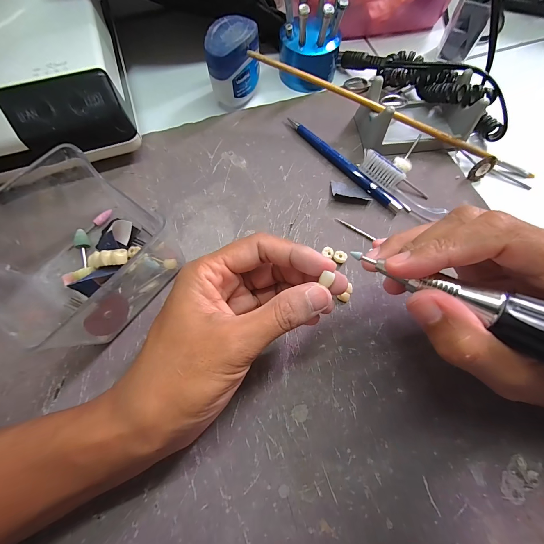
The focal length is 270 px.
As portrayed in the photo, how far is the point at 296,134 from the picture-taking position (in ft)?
0.830

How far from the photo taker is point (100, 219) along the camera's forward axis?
0.215m

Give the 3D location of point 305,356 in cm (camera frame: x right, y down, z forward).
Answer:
(2.4, 6.0, 19.0)

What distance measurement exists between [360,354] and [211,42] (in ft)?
0.898

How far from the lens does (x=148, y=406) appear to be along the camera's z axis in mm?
120

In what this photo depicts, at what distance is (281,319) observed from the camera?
0.438 ft

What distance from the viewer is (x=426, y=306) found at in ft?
0.368

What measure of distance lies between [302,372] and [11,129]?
0.266m

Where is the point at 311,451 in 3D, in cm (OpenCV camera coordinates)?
(2.6, 11.5, 17.1)

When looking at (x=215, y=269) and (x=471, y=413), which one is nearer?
(x=215, y=269)

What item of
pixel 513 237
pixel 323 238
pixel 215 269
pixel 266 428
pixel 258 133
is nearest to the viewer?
pixel 513 237

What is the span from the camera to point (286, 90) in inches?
10.90

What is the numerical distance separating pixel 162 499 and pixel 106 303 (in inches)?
4.91

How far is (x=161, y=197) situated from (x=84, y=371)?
14.4cm

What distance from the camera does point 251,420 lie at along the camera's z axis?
178 mm

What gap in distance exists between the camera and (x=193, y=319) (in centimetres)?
13.5

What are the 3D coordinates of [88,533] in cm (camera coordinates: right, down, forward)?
(-10.6, 15.1, 16.0)

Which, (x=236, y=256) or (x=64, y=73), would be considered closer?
(x=236, y=256)

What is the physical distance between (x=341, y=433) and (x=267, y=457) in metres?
0.050

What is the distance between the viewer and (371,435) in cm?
17.3

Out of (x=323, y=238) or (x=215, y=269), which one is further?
(x=323, y=238)

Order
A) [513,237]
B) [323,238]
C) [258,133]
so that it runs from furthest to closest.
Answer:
[258,133]
[323,238]
[513,237]

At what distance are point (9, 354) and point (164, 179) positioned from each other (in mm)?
172
